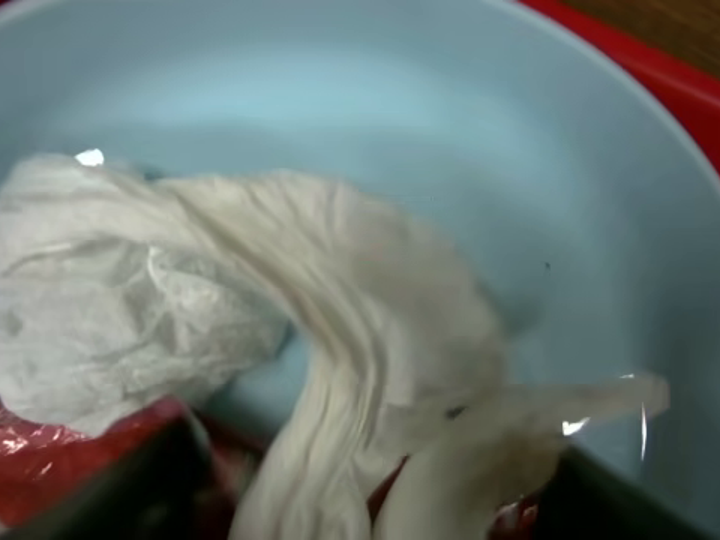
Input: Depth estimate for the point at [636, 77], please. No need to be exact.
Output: Approx. 87 millimetres
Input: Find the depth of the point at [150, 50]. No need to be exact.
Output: Approx. 83 millimetres
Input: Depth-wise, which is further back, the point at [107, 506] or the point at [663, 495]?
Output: The point at [663, 495]
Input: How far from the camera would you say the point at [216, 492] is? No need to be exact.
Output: Approx. 86 millimetres
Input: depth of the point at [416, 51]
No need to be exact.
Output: Approx. 84 millimetres
